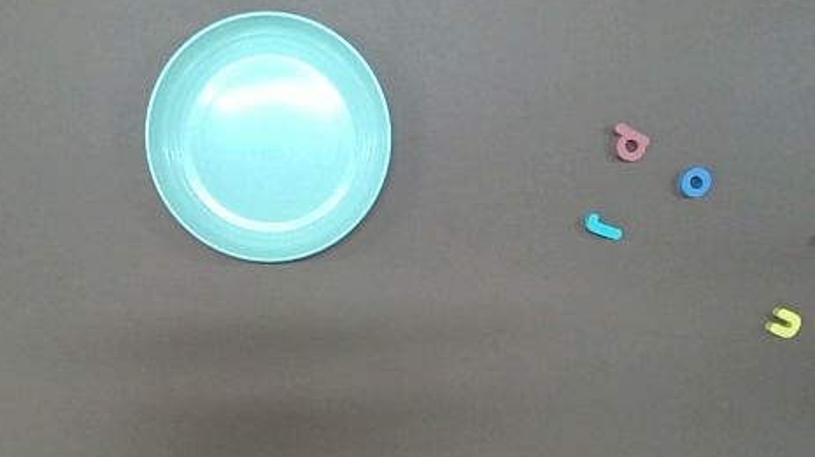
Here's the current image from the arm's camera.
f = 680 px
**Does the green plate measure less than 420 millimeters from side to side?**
yep

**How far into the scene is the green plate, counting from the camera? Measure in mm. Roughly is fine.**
561 millimeters

